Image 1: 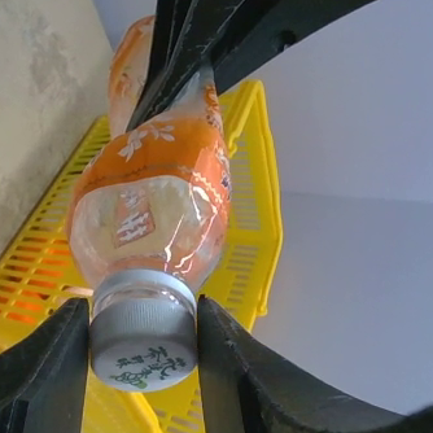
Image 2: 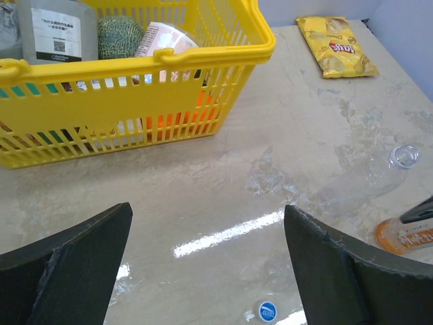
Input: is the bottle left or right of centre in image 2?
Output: right
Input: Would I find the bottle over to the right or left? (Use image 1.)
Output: left
